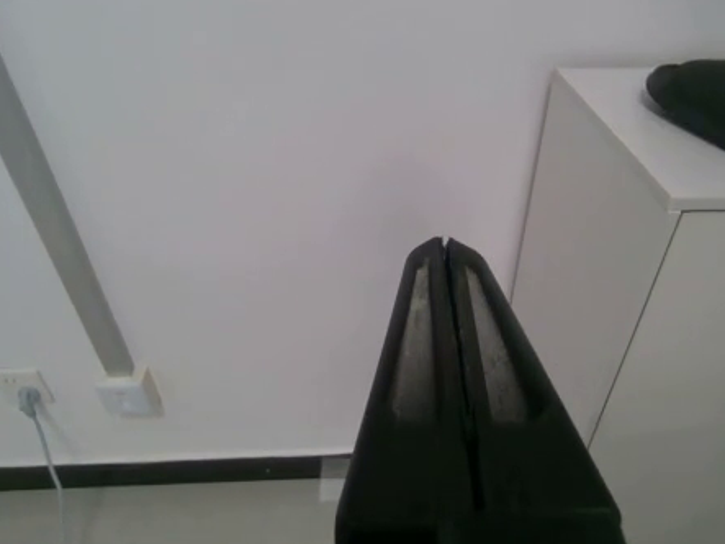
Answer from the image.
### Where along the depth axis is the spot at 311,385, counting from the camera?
~77.4 cm

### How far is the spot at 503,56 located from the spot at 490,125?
~6.7 cm

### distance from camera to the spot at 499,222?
~60.2 cm

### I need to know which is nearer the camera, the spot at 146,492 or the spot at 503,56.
The spot at 503,56

